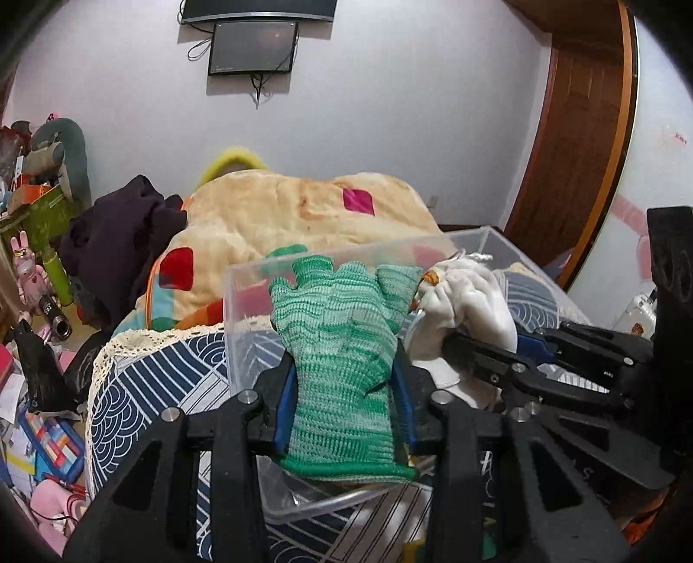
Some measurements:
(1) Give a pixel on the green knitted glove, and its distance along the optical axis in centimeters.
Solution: (342, 347), 9.7cm
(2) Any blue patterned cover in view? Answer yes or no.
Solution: Yes
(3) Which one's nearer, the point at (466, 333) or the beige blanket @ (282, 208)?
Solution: point at (466, 333)
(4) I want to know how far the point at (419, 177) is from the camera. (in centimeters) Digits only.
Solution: 162.1
